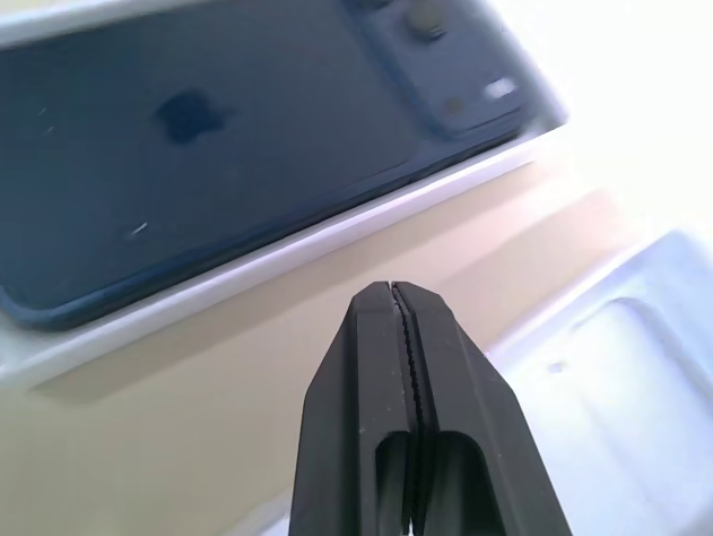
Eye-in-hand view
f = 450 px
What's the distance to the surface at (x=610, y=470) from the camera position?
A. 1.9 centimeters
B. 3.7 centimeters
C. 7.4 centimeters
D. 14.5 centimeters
D. 14.5 centimeters
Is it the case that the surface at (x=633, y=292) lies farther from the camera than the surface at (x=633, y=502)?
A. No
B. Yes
B. Yes
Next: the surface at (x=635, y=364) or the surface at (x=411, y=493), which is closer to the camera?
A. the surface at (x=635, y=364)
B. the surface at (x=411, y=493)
B. the surface at (x=411, y=493)
